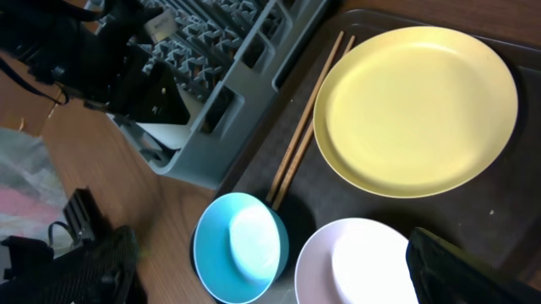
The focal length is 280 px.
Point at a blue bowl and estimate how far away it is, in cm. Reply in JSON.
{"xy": [241, 241], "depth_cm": 35.4}
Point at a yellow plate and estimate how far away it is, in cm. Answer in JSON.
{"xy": [416, 110], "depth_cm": 28.9}
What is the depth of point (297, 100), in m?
0.37
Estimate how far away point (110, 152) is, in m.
0.57
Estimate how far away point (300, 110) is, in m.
0.36
